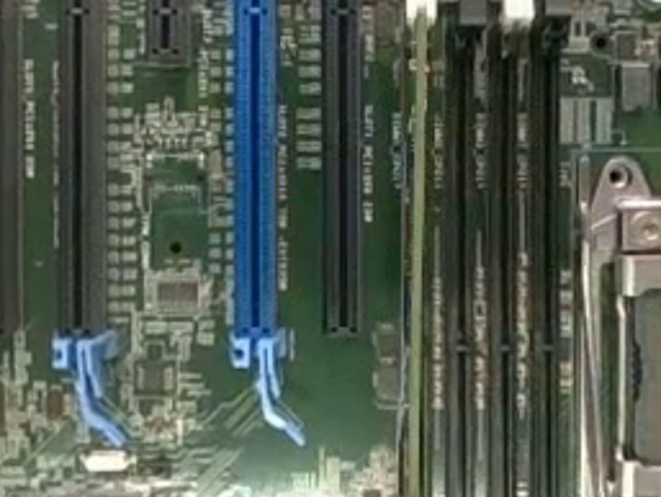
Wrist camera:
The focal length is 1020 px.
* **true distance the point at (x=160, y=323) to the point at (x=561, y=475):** 104 millimetres
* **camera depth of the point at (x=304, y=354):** 247 millimetres
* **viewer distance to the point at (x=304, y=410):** 248 millimetres
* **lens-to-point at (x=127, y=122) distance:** 244 millimetres
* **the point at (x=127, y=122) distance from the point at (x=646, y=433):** 146 millimetres
